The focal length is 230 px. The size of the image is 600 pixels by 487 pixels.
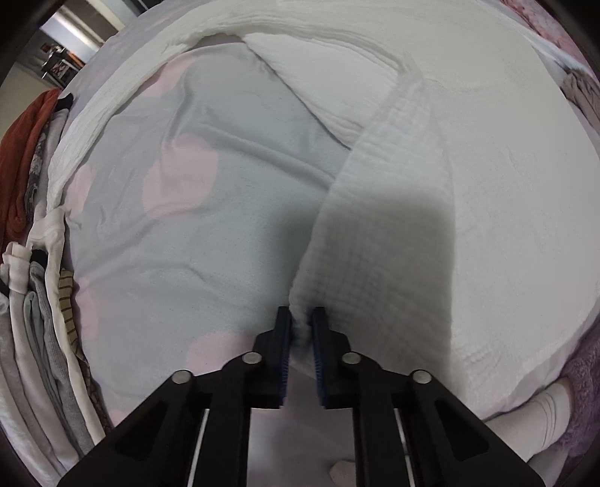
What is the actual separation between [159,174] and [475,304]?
0.20 meters

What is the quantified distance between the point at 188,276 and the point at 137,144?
9.6 centimetres

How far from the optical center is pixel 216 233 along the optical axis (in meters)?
0.10

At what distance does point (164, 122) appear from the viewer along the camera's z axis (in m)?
0.11

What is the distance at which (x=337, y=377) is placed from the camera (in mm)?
68

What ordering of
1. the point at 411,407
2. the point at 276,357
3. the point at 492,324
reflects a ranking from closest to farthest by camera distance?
the point at 411,407, the point at 276,357, the point at 492,324

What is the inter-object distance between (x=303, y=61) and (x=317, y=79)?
2.1cm

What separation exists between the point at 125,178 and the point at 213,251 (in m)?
0.08

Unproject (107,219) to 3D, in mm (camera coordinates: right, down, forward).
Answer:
(-117, -21, 104)

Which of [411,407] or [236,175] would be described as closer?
[411,407]

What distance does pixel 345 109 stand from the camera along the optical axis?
11.3 cm

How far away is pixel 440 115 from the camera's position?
0.12m

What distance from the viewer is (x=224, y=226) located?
0.11 m

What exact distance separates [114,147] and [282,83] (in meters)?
0.12

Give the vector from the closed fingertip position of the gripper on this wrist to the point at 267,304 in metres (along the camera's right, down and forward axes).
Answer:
(-0.015, -0.012, -0.026)

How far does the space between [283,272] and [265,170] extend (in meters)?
0.05

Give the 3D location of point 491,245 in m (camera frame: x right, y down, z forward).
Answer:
(0.121, -0.005, 0.109)

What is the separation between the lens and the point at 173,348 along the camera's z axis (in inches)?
3.96

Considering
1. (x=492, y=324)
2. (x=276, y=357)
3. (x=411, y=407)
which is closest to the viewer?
(x=411, y=407)

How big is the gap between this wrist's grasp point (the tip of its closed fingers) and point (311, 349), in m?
0.03

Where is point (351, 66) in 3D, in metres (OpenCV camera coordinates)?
(0.036, -0.128, 0.117)

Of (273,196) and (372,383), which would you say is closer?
(372,383)

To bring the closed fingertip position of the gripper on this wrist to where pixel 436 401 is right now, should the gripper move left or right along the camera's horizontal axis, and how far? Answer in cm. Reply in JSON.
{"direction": "right", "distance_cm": 4.2}

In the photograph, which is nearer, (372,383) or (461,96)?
(372,383)

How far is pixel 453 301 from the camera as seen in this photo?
4.18 inches

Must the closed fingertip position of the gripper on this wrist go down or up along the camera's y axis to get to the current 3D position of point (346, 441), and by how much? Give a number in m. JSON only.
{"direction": "down", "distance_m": 0.074}

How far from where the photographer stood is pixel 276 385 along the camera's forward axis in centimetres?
6.4
